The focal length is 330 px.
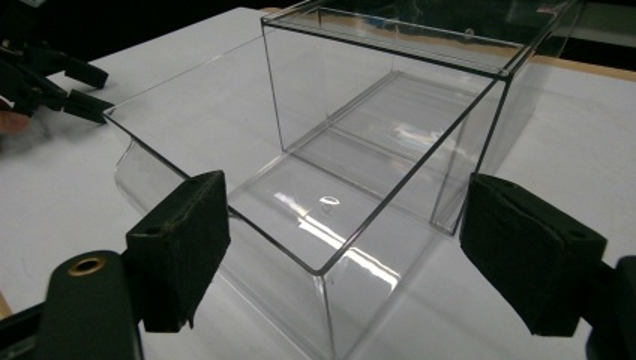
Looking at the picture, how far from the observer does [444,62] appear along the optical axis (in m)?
0.15

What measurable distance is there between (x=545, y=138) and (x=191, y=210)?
1.011 feet

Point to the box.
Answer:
(390, 83)

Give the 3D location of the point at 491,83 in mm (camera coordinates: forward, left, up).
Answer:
(140, -75, 42)

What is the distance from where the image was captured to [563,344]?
0.16 metres

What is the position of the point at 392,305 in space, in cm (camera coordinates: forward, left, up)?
(18.3, -4.2, -7.1)

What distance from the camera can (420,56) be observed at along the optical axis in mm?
158

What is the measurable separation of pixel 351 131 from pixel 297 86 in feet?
0.20

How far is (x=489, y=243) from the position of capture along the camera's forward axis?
0.279 ft

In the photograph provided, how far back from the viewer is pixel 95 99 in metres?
0.32

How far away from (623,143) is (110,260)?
0.36m

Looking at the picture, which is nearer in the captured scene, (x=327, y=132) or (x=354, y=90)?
(x=354, y=90)

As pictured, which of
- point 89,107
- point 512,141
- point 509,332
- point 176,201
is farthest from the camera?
point 89,107

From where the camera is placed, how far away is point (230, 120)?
23.3cm

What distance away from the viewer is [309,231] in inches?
8.83

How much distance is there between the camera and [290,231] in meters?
0.23

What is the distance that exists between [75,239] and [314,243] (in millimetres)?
173

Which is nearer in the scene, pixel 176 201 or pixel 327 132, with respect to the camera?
pixel 176 201
